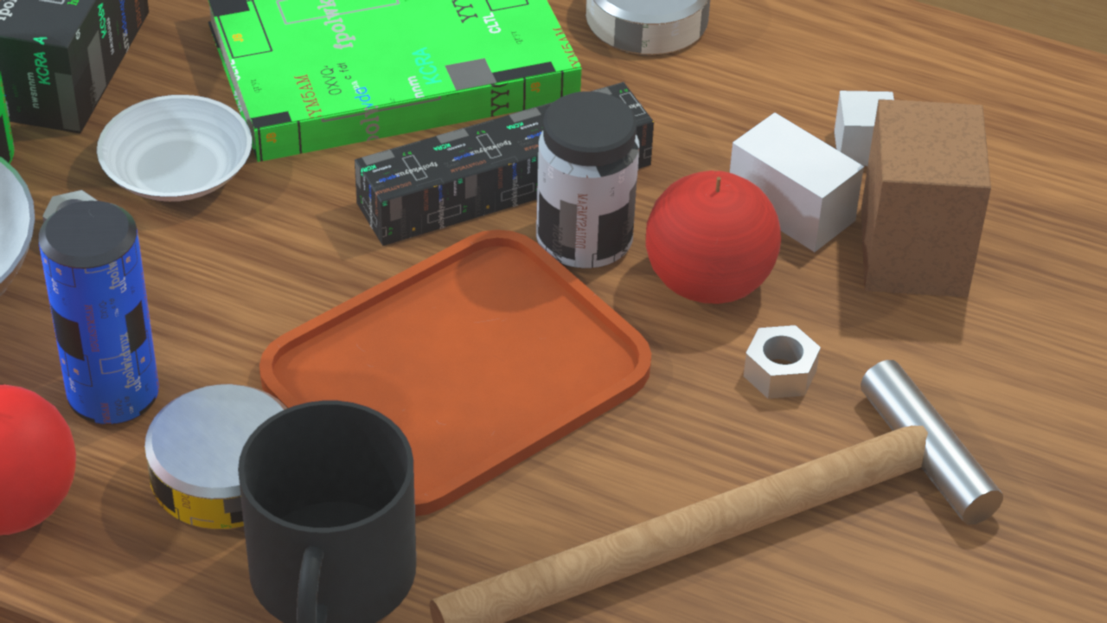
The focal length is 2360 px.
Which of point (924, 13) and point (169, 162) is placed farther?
point (924, 13)

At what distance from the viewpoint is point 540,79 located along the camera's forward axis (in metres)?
1.55

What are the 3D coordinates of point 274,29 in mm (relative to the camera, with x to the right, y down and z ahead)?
(-187, -188, 1576)

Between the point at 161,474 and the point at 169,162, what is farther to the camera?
the point at 169,162

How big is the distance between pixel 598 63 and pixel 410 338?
0.29 m

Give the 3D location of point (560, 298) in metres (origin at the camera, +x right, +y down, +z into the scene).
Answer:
(0.004, -0.008, 1.439)

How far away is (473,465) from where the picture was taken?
4.403ft

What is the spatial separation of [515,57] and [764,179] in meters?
0.20

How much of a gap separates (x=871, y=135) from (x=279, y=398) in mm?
427

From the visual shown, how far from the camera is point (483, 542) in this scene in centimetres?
130.6

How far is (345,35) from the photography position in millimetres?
1574

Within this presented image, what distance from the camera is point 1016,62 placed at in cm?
161.5

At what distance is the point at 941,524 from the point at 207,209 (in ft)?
1.65

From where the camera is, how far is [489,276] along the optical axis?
1.45 m

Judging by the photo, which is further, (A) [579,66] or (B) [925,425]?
(A) [579,66]

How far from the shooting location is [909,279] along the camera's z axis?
1444 mm

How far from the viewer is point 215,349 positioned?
4.612ft
